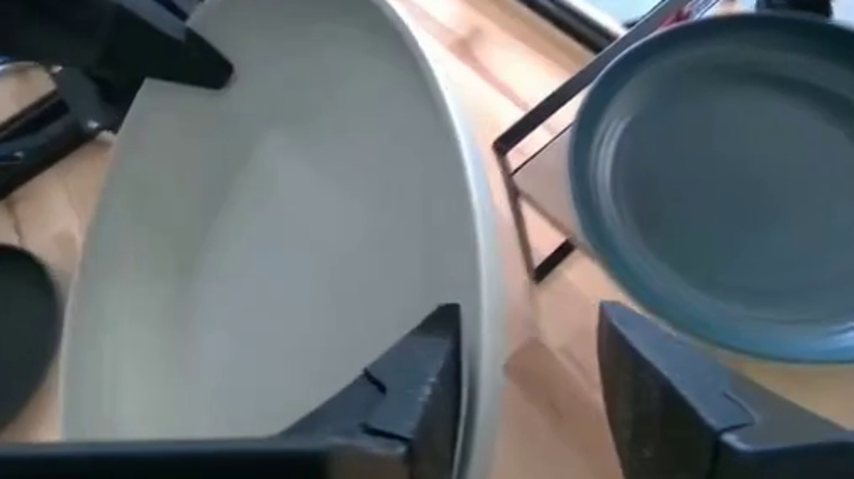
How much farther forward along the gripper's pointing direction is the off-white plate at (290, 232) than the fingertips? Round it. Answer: Roughly 7cm
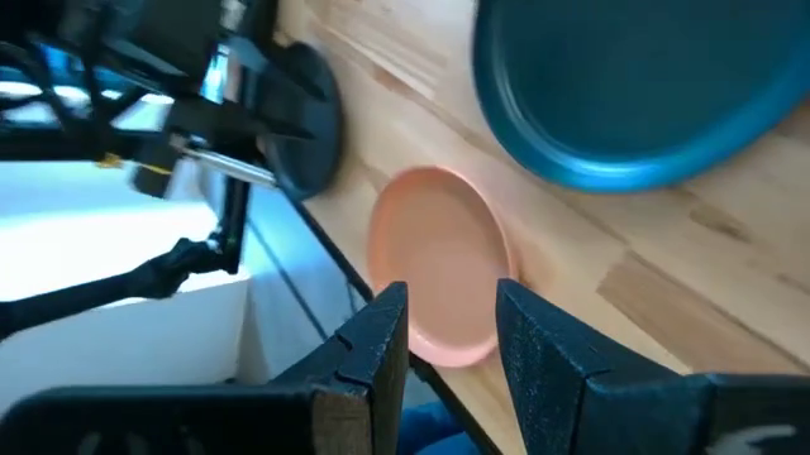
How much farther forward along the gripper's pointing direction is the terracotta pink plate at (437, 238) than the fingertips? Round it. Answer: Roughly 27cm
